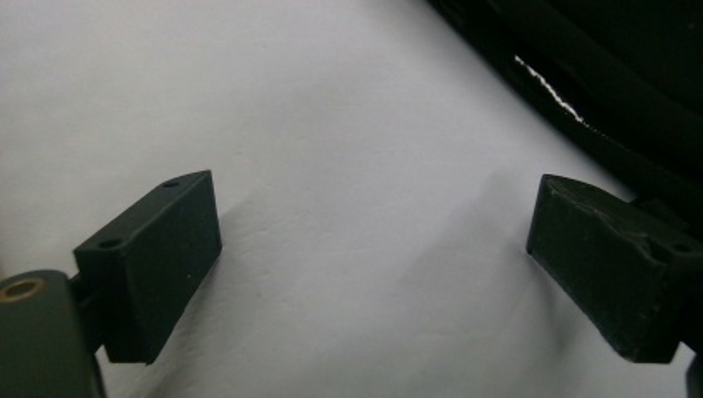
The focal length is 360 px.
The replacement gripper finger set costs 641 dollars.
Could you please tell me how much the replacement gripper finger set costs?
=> 641 dollars
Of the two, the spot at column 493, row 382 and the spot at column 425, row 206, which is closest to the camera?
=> spot at column 493, row 382
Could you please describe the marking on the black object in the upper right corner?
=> A thin, jagged whitish streak
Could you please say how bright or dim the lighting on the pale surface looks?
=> Fairly dim, with soft shadows
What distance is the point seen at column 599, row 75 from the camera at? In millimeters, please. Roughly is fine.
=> 121
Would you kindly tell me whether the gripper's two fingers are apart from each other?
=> Yes, the two fingers are apart.
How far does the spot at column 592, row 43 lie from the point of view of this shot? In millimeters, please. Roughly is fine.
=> 119
